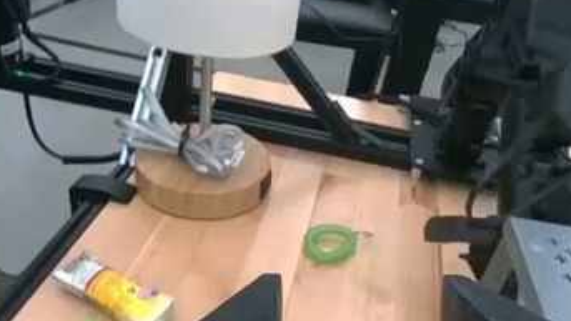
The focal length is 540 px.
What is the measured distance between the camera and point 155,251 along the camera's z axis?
490 millimetres

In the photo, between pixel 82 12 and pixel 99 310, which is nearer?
pixel 99 310

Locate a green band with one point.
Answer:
(330,243)

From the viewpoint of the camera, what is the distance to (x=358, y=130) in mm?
665

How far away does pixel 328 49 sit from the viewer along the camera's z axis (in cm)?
104.6

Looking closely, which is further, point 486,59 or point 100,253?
point 486,59

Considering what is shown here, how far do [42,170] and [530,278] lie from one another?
200.9 cm

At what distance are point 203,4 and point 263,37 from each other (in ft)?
0.186

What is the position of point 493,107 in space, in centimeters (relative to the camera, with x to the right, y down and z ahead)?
(23.9, -6.1, 61.0)

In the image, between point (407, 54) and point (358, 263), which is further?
point (407, 54)

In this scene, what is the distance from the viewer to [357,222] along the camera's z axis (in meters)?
0.563

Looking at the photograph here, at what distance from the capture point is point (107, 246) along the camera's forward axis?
19.27 inches

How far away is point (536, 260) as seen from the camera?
292 millimetres

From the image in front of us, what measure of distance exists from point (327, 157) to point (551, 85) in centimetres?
32.6

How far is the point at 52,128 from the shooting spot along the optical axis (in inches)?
83.89

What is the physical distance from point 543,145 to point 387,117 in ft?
1.203

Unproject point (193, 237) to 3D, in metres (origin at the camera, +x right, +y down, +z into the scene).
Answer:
(-0.085, 0.073, 0.513)

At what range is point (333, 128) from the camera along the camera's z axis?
66.1cm
